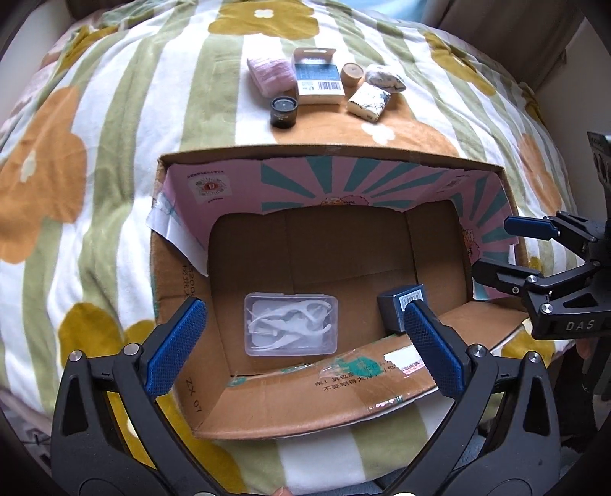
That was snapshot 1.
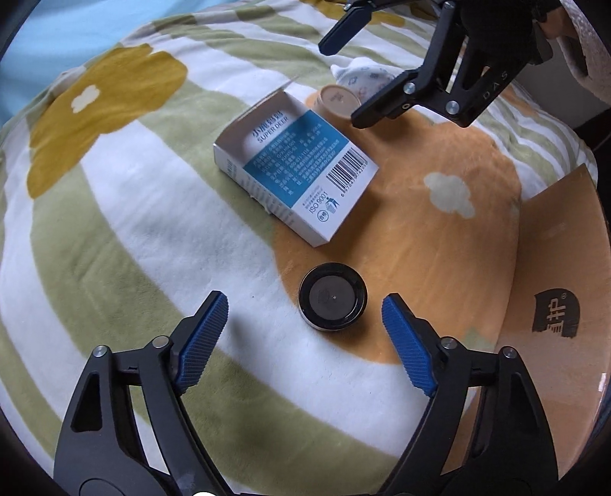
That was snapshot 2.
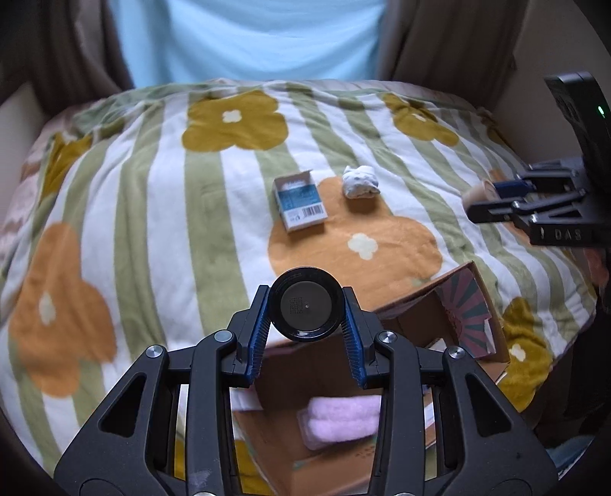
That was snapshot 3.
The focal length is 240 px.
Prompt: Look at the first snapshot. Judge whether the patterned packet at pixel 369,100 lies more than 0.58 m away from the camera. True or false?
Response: false

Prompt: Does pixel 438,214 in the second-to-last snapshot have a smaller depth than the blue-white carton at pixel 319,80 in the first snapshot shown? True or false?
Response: true

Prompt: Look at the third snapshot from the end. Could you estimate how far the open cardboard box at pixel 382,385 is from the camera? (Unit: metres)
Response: about 0.131 m

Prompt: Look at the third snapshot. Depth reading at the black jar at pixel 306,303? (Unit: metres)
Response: about 0.104 m

